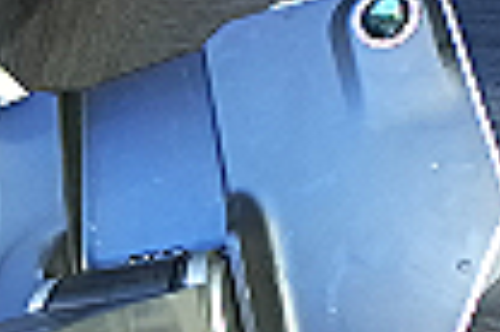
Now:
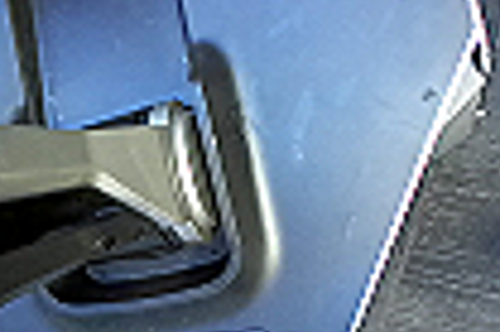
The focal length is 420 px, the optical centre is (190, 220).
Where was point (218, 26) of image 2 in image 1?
[256, 179]
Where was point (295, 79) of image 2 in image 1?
[329, 236]
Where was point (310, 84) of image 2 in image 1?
[344, 242]
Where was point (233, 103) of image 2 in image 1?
[266, 252]
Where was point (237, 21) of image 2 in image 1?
[274, 176]
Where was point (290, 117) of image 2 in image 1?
[324, 272]
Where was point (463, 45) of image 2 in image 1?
[497, 221]
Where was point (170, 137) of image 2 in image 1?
[208, 293]
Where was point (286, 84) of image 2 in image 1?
[320, 239]
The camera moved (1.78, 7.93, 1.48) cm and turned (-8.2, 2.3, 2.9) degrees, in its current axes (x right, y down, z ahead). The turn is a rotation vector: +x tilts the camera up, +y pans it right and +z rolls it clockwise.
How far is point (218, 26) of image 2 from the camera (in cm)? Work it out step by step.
Same point in image 1: (256, 179)
Lens distortion: small
Without the rotation = (256, 179) rotated by (8.2, -2.3, -2.9) degrees = (237, 114)
Parallax in y = 114 - 26 = 88 px
Pixels from centre = 114 - 220 = -106 px
Depth = (focal length * move down - pixels from centre * move ahead) / parallax = (420 * 7.93 - (-106) * 1.48) / 88 = (3330.6 - (-156.88)) / 88 = 3487.48 / 88 = 39.6 cm
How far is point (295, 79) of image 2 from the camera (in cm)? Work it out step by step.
Same point in image 1: (329, 236)
Lens distortion: small
Without the rotation = (329, 236) rotated by (8.2, -2.3, -2.9) degrees = (310, 169)
Parallax in y = 169 - 79 = 90 px
Pixels from centre = 169 - 220 = -51 px
Depth = (focal length * move down - pixels from centre * move ahead) / parallax = (420 * 7.93 - (-51) * 1.48) / 90 = (3330.6 - (-75.48)) / 90 = 3406.08 / 90 = 37.8 cm
